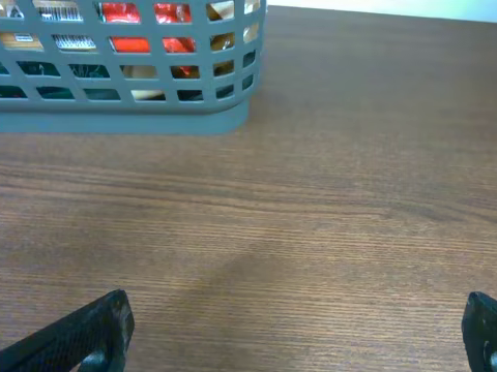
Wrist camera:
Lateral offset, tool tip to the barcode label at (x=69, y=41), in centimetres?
Looks like 16.1 centimetres left.
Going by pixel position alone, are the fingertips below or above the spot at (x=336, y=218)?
In the picture, the fingertips are below the spot at (x=336, y=218).
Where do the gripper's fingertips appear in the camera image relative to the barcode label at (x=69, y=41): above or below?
The gripper's fingertips appear below the barcode label at (x=69, y=41) in the camera image.
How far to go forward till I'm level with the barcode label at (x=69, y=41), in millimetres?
Roughly 180 millimetres ahead of the tips.
